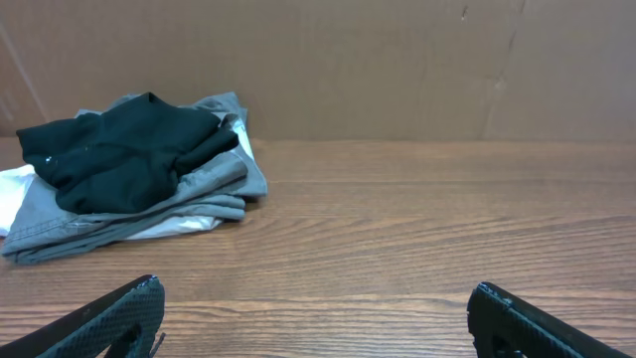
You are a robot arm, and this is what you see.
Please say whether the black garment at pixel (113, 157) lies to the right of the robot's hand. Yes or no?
No
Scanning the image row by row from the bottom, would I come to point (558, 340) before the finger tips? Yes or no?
Yes
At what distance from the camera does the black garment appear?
Approximately 35.3 centimetres
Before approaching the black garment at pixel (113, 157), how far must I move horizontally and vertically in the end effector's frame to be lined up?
Left 22.7 centimetres, then down 6.1 centimetres
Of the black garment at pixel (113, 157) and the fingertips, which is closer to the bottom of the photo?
The fingertips
